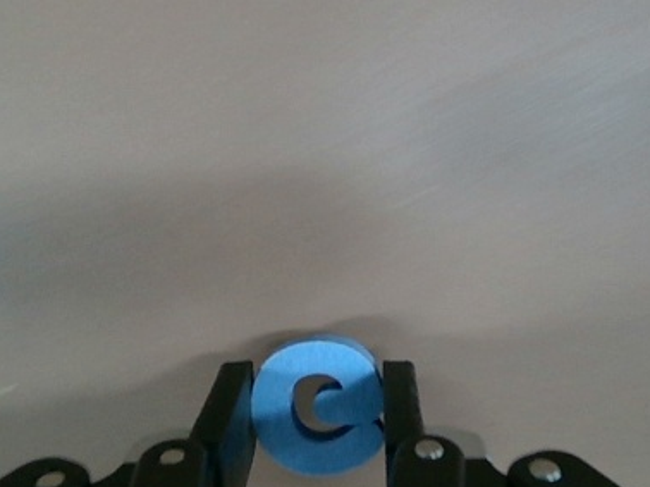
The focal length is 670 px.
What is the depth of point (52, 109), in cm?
17.1
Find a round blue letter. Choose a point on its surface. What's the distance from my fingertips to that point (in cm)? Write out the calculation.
Where the fingertips would meet: pixel (316, 396), depth: about 16.4 cm
Round blue letter: pixel (317, 406), depth: about 16.3 cm
Forward = object depth - fingertip depth = 16.3 - 16.4 = -0.1 cm
Right of the fingertips: about 0.0 cm
Down from the fingertips: about 0.2 cm
Straight-line distance = sqrt(forward^2 + right^2 + down^2) = sqrt((-0.1)^2 + 0.0^2 + 0.2^2) = 0.2 cm
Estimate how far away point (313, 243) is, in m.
0.174
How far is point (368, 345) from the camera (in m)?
0.174
